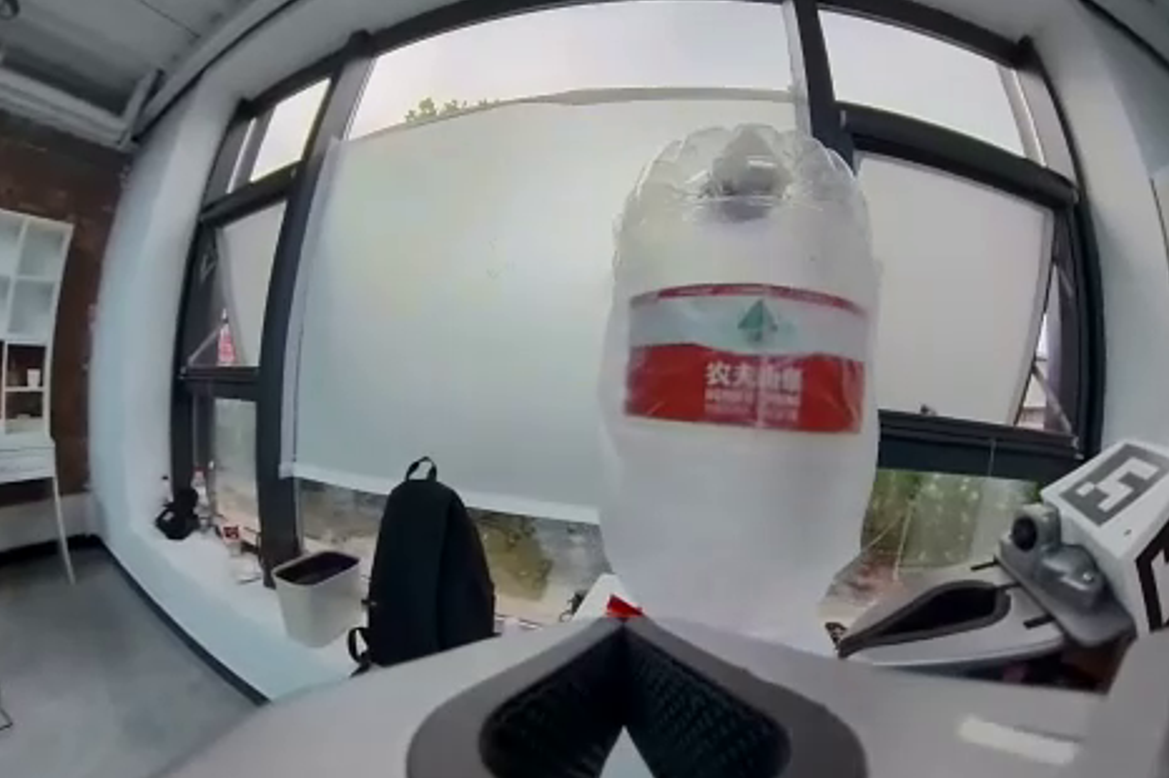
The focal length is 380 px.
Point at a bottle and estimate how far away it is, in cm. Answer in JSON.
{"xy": [736, 385], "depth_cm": 25.1}
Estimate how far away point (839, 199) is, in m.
0.244
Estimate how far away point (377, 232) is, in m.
1.035
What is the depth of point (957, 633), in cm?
12.3
